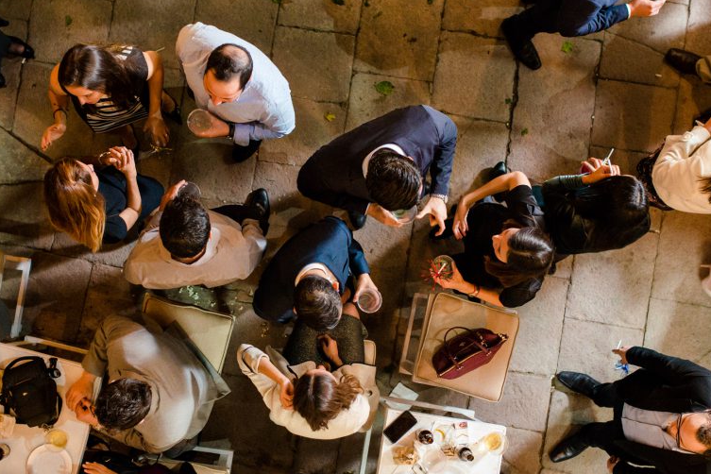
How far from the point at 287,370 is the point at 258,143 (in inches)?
63.4

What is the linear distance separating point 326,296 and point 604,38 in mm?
3044

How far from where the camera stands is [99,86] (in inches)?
116

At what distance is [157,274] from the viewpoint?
10.3ft

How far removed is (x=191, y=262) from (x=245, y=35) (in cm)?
198

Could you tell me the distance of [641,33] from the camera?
13.8 feet

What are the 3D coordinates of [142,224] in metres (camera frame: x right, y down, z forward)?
(-1.48, -0.08, 3.83)

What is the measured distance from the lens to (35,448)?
3.10m

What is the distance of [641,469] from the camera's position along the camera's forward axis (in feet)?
11.0

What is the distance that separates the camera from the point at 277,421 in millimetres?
3176

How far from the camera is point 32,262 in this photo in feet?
12.9

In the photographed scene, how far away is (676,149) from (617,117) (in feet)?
2.96

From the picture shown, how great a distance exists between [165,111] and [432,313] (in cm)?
232

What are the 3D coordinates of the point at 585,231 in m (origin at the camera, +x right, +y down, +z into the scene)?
(1.29, -0.03, 3.10)

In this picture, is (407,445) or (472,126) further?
(472,126)

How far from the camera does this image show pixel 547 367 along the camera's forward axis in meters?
4.00

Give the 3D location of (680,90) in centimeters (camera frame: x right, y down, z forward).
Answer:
(242, -109, 420)

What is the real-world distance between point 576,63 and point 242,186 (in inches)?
104

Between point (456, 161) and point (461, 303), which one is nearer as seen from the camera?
point (461, 303)

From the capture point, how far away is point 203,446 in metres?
3.70
